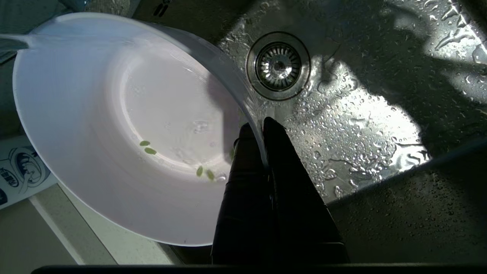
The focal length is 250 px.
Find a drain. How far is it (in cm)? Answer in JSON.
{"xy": [278, 58], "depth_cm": 41.5}
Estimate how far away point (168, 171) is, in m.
0.178
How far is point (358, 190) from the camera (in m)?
0.436
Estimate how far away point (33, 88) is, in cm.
13.2
